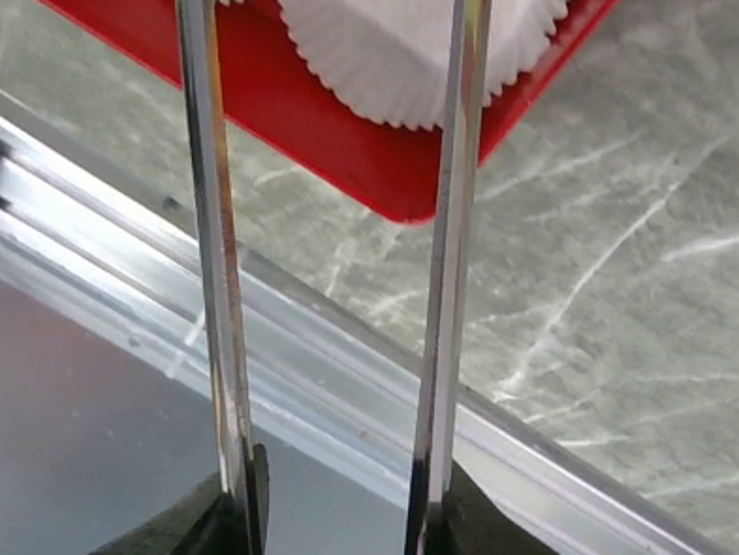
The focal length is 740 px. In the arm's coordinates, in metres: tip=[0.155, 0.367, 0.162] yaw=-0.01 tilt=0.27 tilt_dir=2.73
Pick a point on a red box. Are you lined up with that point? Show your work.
Red box: pixel (386, 166)
Going straight down, the gripper lands at: (463, 136)
Gap right in the picture: about -0.016 m
Gap up in the picture: about 0.010 m, ignoring height (the point only appears below the landing spot because of the viewpoint)
Picture right, in the arm's axes = (cos(yaw), sin(yaw)) = (cos(-0.01), sin(-0.01)) = (1.000, -0.010)
Picture up, in the arm's axes = (-sin(yaw), cos(yaw)) = (0.010, 1.000)
Move = gap right * picture right + gap up * picture up = -0.016 * (1.000, -0.010) + 0.010 * (0.010, 1.000) = (-0.016, 0.010) m
New position = tip + move = (0.155, 0.367) + (-0.016, 0.010) = (0.139, 0.377) m
Distance to move = sqrt((-0.016)^2 + 0.010^2) = 0.019 m
Lined up (within 0.02 m)? 0.019 < 0.02, so yes
